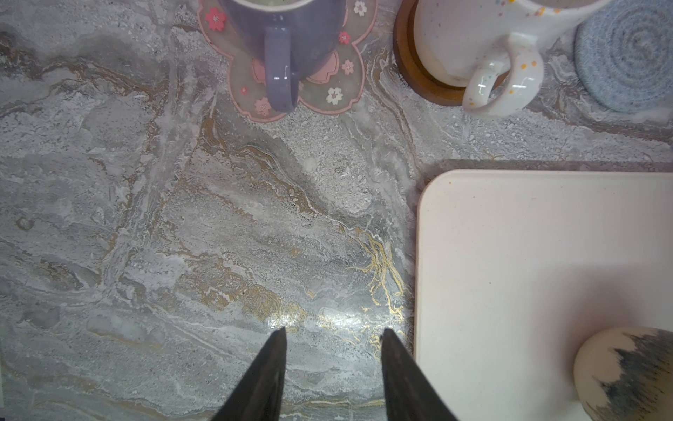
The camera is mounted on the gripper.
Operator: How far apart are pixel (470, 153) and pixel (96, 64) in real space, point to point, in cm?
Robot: It's about 34 cm.
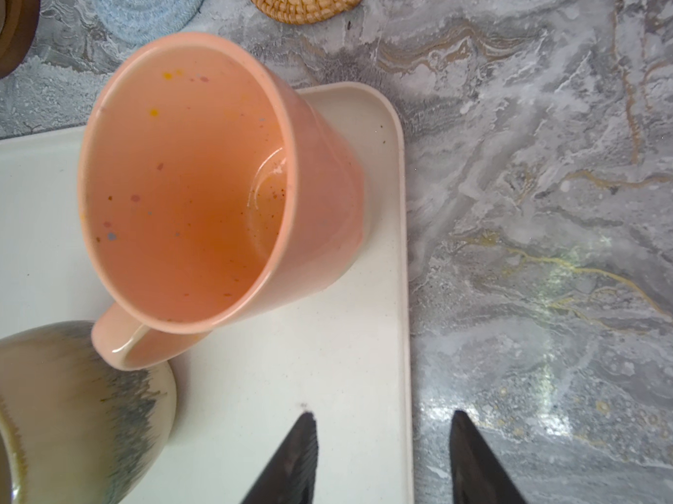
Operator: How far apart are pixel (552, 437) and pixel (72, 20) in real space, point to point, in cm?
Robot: It's about 42 cm.
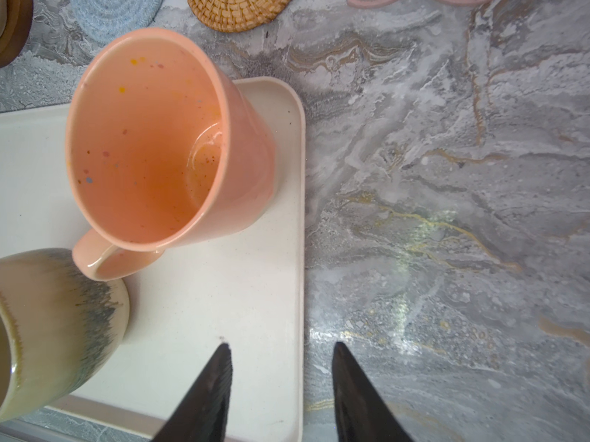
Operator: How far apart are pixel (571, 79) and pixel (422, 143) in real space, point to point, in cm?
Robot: It's about 8 cm.
